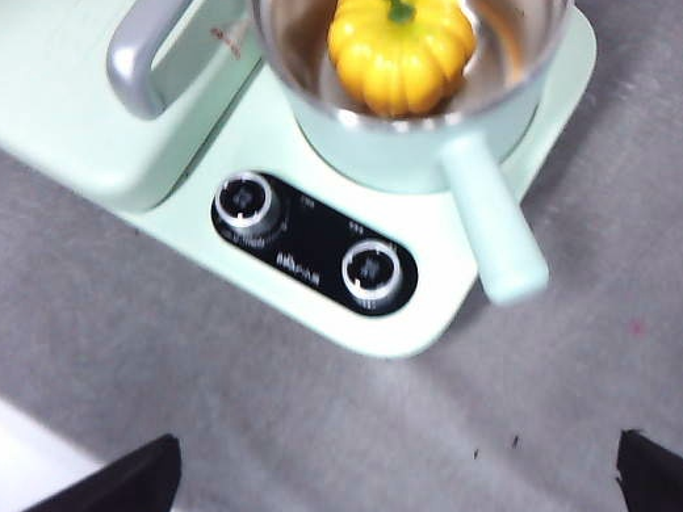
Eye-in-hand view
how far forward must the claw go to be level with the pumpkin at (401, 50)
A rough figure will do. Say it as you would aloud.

twenty-four centimetres

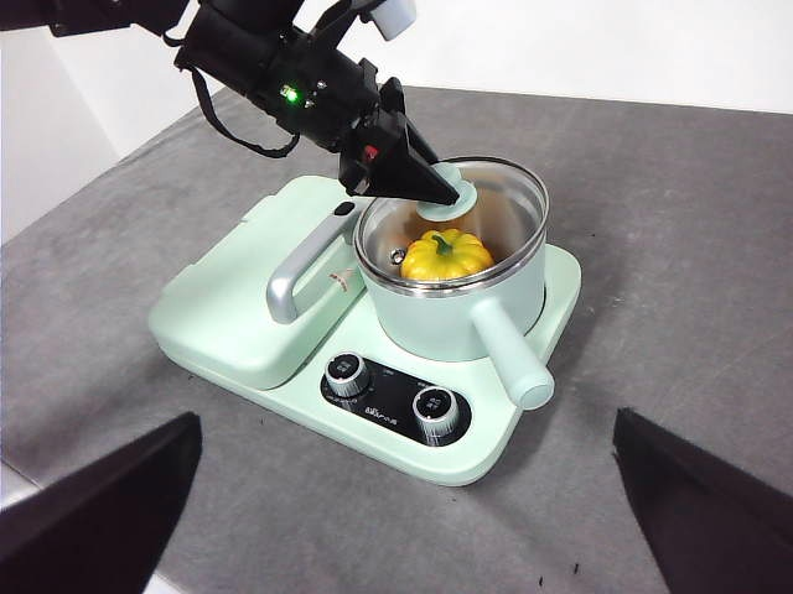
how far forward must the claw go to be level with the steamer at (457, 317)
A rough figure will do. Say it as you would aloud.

twenty-eight centimetres

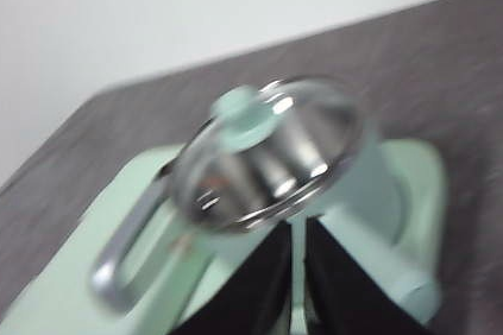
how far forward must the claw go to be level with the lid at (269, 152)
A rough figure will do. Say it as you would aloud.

twenty-six centimetres

